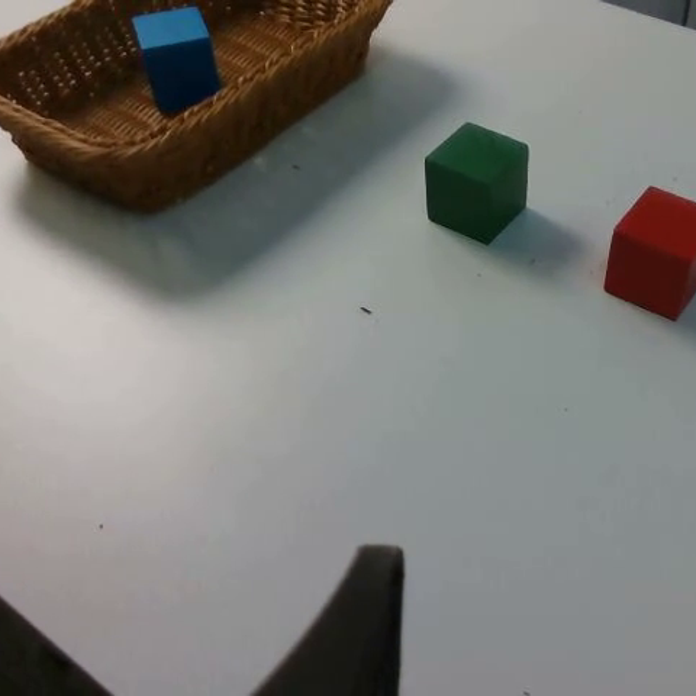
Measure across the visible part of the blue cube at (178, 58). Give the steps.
True span ≈ 5.1 cm
Opposite edges: (144, 67), (213, 50)
Apparent span = sqrt((213 - 144)^2 + (67 - 50)^2) = 71 px
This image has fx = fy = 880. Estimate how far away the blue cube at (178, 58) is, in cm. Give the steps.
Distance = focal length * true span / apparent span = 880 * 5.1 / 71 = 63.2 cm
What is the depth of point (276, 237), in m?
0.595
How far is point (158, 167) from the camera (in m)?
0.569
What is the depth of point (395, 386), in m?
0.507
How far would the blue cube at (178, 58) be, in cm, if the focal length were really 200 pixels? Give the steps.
Distance = focal length * true span / apparent span = 200 * 5.1 / 71 = 14.4 cm
